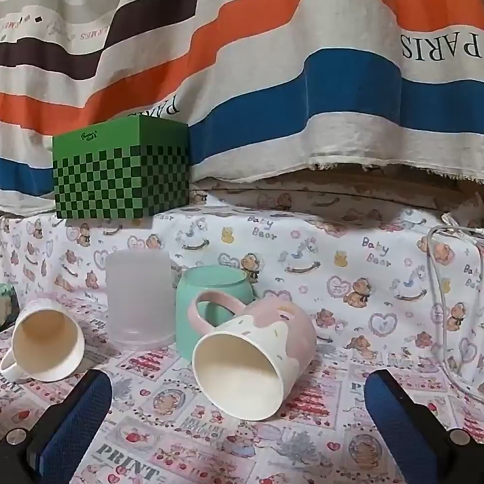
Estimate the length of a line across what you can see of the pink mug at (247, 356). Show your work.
Actual span ~ 9.6 cm
Edges: (193, 351), (309, 362)
Apparent span = sqrt((309 - 193)**2 + (362 - 351)**2) = 117 px
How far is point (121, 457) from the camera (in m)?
0.188
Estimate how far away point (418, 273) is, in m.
0.299
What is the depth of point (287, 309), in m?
0.263
